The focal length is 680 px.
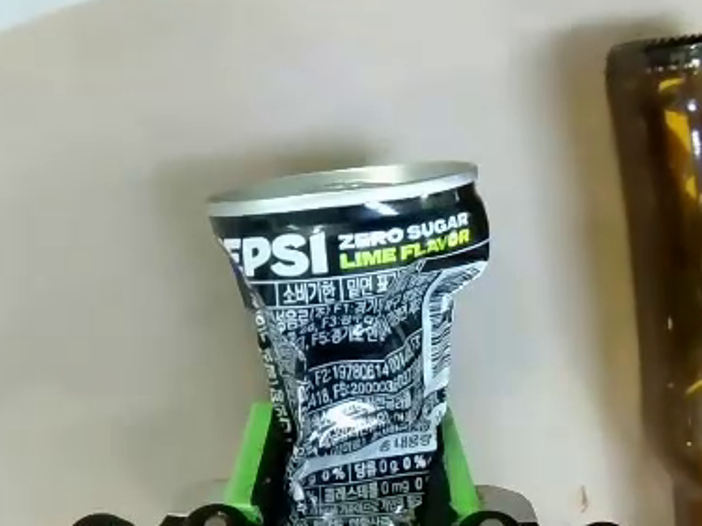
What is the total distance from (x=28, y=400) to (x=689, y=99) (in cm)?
16.9

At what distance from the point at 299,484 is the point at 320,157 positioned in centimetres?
7.6

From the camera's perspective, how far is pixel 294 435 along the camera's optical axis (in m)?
0.123

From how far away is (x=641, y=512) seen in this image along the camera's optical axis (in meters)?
0.207

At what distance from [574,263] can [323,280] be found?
96 millimetres

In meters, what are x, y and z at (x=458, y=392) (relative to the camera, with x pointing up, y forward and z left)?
(-0.035, 0.180, -0.029)

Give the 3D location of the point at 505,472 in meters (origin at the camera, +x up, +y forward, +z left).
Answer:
(-0.061, 0.189, -0.046)

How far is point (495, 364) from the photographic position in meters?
0.181

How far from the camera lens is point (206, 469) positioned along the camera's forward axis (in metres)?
0.167

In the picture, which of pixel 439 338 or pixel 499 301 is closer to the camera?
pixel 439 338

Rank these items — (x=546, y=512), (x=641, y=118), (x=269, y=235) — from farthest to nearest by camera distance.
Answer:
(x=546, y=512) > (x=641, y=118) > (x=269, y=235)

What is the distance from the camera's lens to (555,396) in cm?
18.8

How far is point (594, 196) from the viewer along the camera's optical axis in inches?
7.03

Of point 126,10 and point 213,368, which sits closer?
point 126,10

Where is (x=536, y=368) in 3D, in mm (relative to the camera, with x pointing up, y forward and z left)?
(-29, 184, -52)

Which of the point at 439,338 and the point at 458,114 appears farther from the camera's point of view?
the point at 458,114

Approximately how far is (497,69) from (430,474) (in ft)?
0.328

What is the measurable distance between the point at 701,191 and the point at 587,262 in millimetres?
50

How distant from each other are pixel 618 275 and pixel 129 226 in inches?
5.26

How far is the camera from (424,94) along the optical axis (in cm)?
16.2

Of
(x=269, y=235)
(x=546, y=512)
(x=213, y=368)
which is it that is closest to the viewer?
(x=269, y=235)

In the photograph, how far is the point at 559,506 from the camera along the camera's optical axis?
197mm

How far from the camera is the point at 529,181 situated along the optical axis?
173mm
